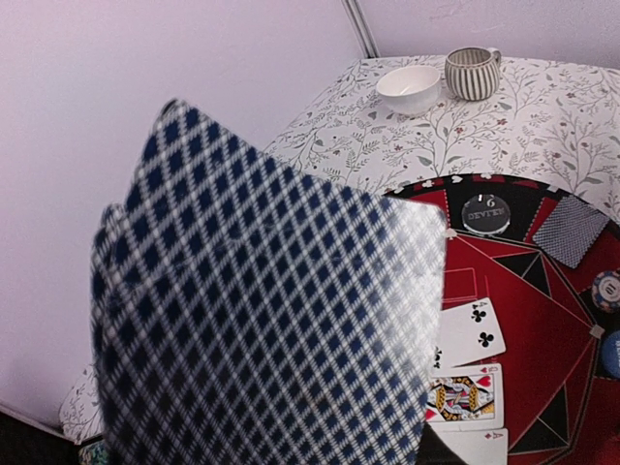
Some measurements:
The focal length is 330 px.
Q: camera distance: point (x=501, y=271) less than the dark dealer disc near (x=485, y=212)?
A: yes
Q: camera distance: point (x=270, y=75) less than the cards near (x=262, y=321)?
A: no
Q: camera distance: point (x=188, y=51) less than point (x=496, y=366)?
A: no
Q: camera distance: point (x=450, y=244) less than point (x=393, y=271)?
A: no
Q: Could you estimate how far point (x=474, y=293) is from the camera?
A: From the viewpoint of this photo, point (x=474, y=293) is 30.9 cm away.
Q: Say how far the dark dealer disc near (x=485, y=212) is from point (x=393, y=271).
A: The vector from the dark dealer disc near (x=485, y=212) to point (x=393, y=271) has a length of 36.0 cm.
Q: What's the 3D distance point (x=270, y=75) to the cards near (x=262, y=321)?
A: The straight-line distance between point (x=270, y=75) and the cards near (x=262, y=321) is 69.6 cm.
